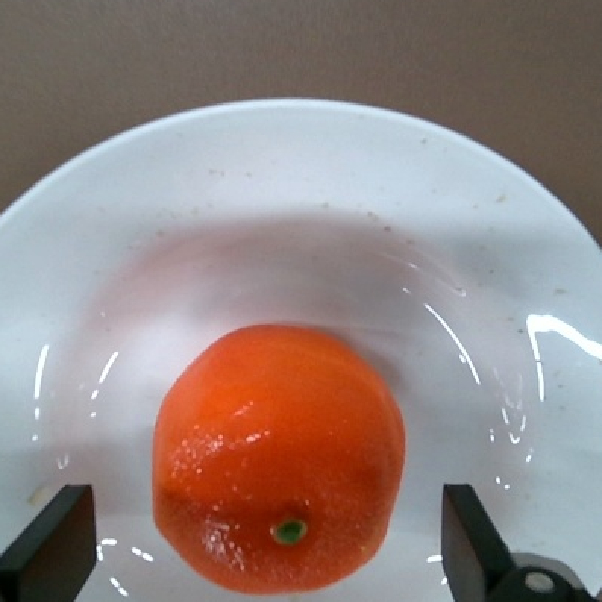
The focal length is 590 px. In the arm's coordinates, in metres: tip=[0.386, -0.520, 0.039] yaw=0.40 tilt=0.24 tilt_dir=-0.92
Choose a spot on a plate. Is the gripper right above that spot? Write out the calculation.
Plate: at (302, 208)
Where the gripper would land: (269, 497)
Offset right in the image ~ 0.012 m
Offset up in the image ~ 0.076 m
Image right, in the arm's axes = (cos(yaw), sin(yaw)) = (cos(0.40), sin(0.40)) = (0.921, 0.389)
Image up, in the arm's axes = (-sin(yaw), cos(yaw)) = (-0.389, 0.921)
Move = offset right * image right + offset up * image up = 0.012 * (0.921, 0.389) + 0.076 * (-0.389, 0.921) = (-0.019, 0.075) m
Target = tip + move = (0.386, -0.520) + (-0.019, 0.075) = (0.367, -0.445) m
Length of the move = sqrt((-0.019)**2 + 0.075**2) = 0.077 m
Lined up (within 0.02 m)? 0.077 >= 0.02, so no
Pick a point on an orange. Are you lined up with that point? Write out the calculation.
Orange: at (279, 458)
Where the gripper would land: (269, 497)
Offset right in the image ~ 0.003 m
Offset up in the image ~ 0.023 m
Image right, in the arm's axes = (cos(yaw), sin(yaw)) = (cos(0.40), sin(0.40)) = (0.921, 0.389)
Image up, in the arm's axes = (-sin(yaw), cos(yaw)) = (-0.389, 0.921)
Move = offset right * image right + offset up * image up = 0.003 * (0.921, 0.389) + 0.023 * (-0.389, 0.921) = (-0.006, 0.022) m
Target = tip + move = (0.386, -0.520) + (-0.006, 0.022) = (0.380, -0.498) m
Length of the move = sqrt((-0.006)**2 + 0.022**2) = 0.023 m
Lined up (within 0.02 m)? 0.023 >= 0.02, so no
